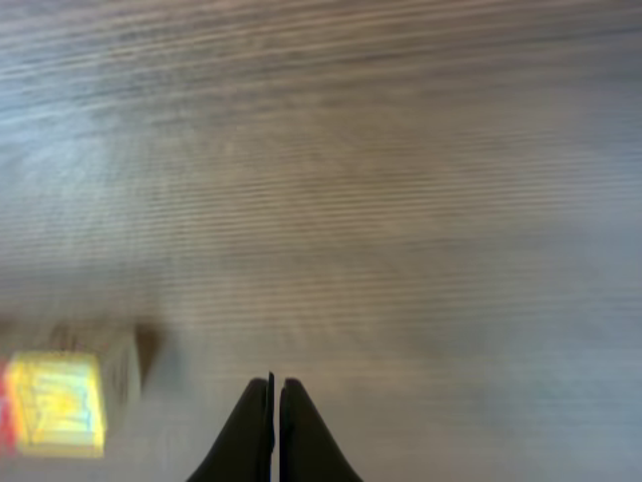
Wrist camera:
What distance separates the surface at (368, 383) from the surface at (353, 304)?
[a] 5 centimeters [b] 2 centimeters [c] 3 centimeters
c
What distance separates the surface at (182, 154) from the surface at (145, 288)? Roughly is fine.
5 centimeters
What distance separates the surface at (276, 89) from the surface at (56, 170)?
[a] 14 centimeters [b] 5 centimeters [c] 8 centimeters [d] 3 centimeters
c
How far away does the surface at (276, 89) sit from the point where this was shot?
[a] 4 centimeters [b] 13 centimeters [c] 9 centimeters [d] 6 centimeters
b
